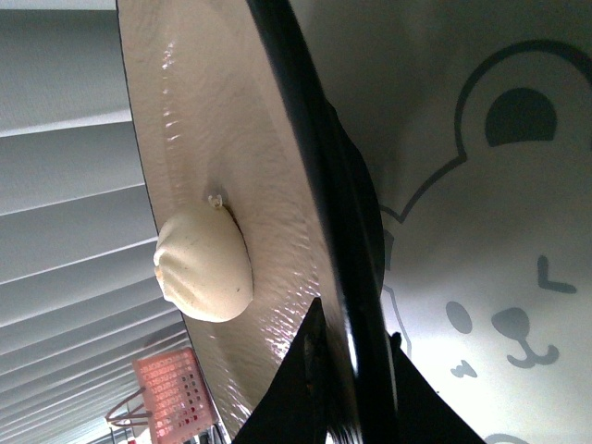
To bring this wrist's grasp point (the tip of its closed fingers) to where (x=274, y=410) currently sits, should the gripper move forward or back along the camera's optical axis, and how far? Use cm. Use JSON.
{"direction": "back", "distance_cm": 3.9}

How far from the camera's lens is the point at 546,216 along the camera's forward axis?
0.08 metres

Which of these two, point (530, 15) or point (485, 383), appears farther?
point (485, 383)

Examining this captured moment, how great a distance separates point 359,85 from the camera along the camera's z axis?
0.12 metres

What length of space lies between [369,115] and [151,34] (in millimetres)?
110

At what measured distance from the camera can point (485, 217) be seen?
95mm

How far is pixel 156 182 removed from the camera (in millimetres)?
245

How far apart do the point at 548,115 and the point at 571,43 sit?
0.01 m

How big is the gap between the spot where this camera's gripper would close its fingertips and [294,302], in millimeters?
36

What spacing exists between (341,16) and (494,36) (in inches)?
2.27

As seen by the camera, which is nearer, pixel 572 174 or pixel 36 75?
pixel 572 174

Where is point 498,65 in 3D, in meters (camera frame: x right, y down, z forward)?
(0.045, -0.036, 0.081)

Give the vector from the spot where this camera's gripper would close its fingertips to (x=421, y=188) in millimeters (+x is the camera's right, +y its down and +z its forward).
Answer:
(30, -34, 11)

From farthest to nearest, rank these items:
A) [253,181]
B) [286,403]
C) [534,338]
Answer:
[253,181] > [534,338] > [286,403]

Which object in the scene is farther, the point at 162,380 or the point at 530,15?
the point at 162,380

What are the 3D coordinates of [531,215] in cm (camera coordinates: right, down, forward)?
(5.4, -0.3, 8.3)

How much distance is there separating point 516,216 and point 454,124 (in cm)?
2.8

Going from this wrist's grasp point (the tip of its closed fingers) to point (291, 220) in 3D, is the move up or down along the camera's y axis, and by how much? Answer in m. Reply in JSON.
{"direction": "up", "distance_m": 0.024}

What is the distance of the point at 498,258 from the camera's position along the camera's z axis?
0.310 feet

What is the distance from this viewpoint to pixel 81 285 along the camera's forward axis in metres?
0.61

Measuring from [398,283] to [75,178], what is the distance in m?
0.38

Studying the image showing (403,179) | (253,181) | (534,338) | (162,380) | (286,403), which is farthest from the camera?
(162,380)

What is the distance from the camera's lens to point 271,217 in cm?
13.3

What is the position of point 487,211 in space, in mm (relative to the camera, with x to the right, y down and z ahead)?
(49, -4, 93)

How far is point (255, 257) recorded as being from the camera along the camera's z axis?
0.514ft

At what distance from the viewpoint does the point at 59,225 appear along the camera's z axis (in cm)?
47.9

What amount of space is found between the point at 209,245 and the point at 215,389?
0.13m
